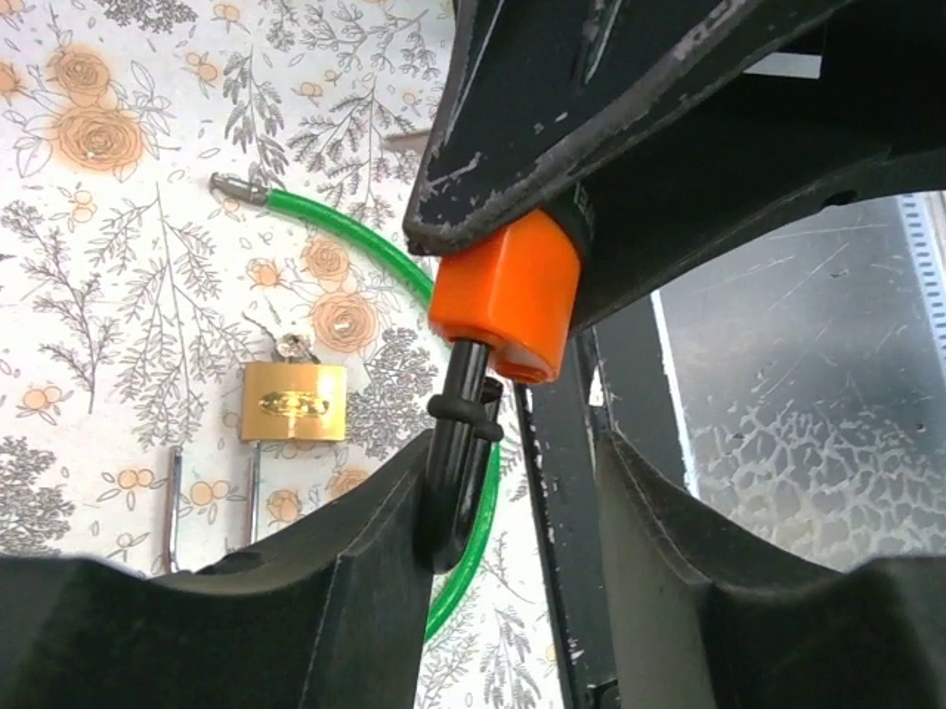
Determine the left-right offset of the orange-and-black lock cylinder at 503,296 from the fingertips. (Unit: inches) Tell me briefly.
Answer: 0.1 inches to the left to line up with the orange-and-black lock cylinder at 503,296.
